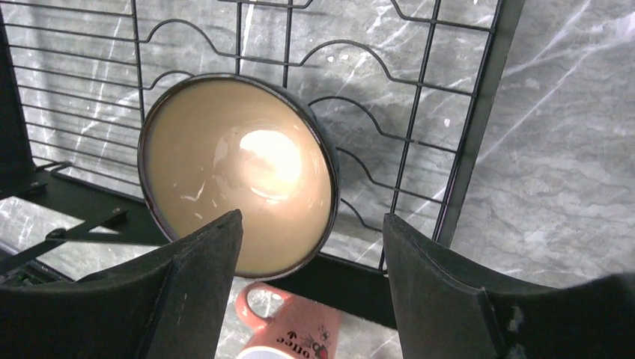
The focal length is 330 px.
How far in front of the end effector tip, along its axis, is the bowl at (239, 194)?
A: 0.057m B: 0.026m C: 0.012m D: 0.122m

A

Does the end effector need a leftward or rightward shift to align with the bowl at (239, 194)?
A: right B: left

B

